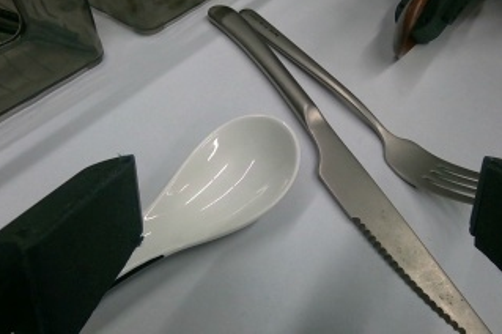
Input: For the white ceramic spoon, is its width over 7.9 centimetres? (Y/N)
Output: N
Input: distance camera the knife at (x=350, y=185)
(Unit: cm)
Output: around 15 centimetres
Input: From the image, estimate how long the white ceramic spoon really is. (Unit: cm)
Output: around 7 centimetres
